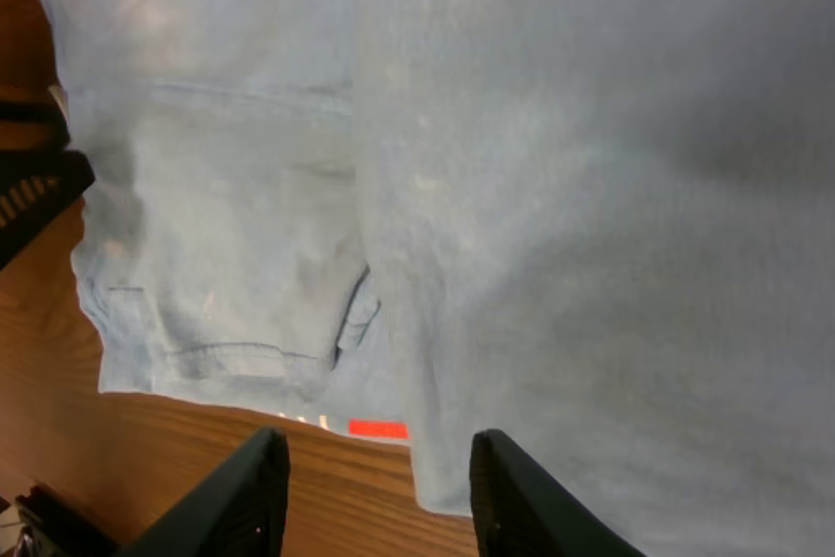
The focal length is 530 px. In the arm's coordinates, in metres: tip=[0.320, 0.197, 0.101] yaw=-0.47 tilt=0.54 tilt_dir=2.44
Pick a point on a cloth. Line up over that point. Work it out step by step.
Cloth: at (606, 140)
Where the gripper would land: (535, 281)
Error right in the image ≈ 0.017 m
Error up in the image ≈ 0.049 m
Image right, in the arm's axes = (cos(yaw), sin(yaw)) = (cos(-0.47), sin(-0.47)) = (0.892, -0.453)
Image up, in the arm's axes = (-sin(yaw), cos(yaw)) = (0.453, 0.892)
Move = error right × image right + error up × image up = 0.017 × (0.892, -0.453) + 0.049 × (0.453, 0.892) = (0.037, 0.036) m
Target = tip + move = (0.320, 0.197) + (0.037, 0.036) = (0.357, 0.233) m
Length of the move = √(0.037² + 0.036²) = 0.052 m
Lined up already (within 0.02 m)? 0.052 ≥ 0.02, so no
